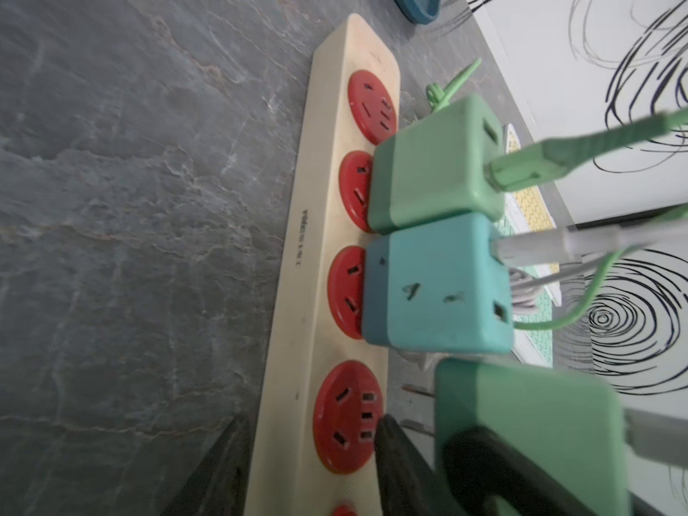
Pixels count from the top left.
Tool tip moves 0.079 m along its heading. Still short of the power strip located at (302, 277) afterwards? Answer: No
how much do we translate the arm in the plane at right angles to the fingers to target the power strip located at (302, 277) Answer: The horizontal and vertical correction to target the power strip located at (302, 277) is 0.005 m to the left and 0.029 m up.
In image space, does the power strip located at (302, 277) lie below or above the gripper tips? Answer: In the image, the power strip located at (302, 277) is above the gripper tips.
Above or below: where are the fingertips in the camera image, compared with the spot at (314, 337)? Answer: In the camera image, the fingertips are below the spot at (314, 337).
